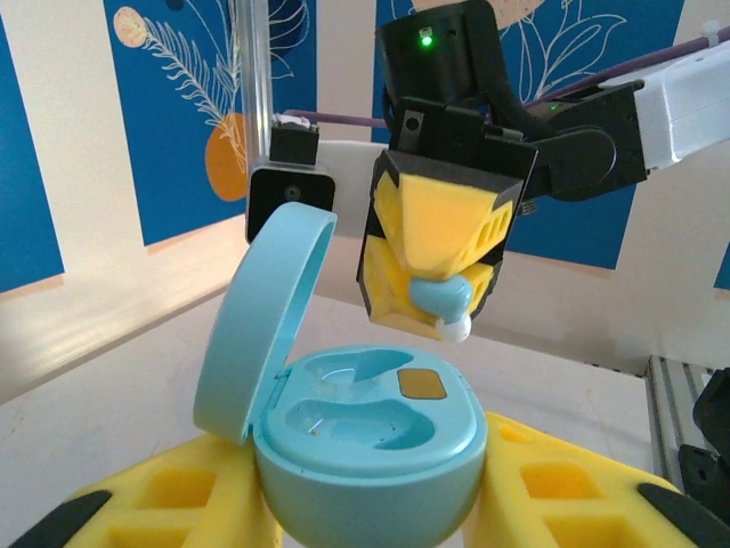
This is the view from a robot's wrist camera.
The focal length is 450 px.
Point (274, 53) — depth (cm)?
Around 81.5 cm
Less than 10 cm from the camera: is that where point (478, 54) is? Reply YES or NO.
NO
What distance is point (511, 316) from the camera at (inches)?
Around 30.3 in
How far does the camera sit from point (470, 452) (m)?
Around 0.072 m
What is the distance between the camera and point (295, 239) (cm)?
Around 7.8 cm
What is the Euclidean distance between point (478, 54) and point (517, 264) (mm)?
Around 526 mm
